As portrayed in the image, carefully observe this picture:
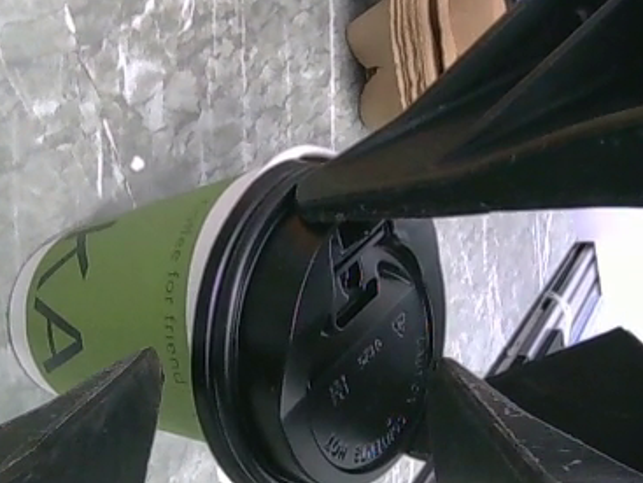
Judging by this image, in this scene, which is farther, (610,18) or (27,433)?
(610,18)

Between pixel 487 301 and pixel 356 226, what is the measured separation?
1.388 feet

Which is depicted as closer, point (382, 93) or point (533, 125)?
point (533, 125)

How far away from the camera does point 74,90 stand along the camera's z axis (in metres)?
0.251

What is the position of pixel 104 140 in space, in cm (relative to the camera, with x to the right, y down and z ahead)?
(-8.2, -3.8, 26.0)

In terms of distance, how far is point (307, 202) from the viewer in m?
0.151

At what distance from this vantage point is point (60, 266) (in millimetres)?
209

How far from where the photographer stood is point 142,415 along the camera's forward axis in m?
0.135

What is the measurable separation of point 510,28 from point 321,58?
9.51 inches

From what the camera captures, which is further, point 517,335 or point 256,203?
point 517,335

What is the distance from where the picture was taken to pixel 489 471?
9.6cm

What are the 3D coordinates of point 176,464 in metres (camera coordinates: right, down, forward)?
(-0.060, 0.093, 0.279)

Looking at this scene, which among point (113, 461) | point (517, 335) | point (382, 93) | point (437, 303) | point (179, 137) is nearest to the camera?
point (113, 461)

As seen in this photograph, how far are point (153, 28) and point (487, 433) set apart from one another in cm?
23.7

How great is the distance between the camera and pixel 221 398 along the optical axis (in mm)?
147

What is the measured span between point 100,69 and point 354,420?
0.555ft

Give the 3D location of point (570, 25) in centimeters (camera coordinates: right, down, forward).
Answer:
(5.3, -4.6, 14.9)

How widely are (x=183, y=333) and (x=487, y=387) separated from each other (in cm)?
7.2

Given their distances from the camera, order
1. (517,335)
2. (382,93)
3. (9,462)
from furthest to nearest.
(517,335) > (382,93) > (9,462)

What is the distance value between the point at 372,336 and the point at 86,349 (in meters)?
0.080

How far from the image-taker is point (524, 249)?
0.647 metres

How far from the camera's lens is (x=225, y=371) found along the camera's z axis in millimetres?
147

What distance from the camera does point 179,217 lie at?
179mm
